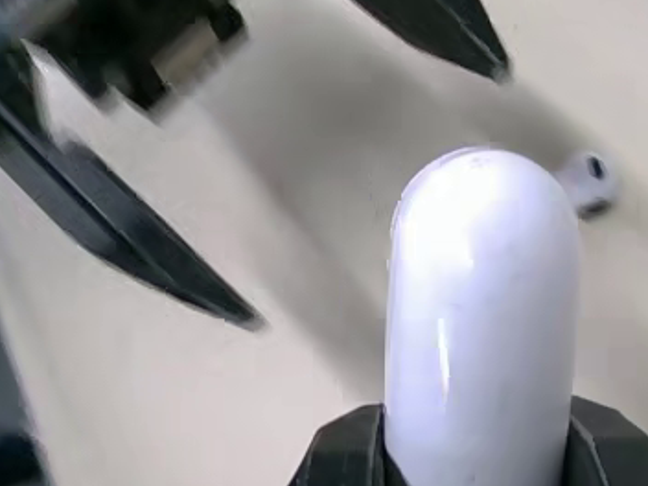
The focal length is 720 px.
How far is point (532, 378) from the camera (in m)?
0.075
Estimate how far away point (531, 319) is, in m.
0.074
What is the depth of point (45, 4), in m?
0.147
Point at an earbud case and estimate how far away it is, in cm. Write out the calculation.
Location: (477, 330)
Edge pixels: (387, 368), (571, 379)
Size in pixels = sqrt((571 - 387)^2 + (379 - 368)^2) = 184 px
Real size: about 2.0 cm
Depth = focal length * real size / size in pixels = 720 * 2.0 / 184 = 7.8 cm
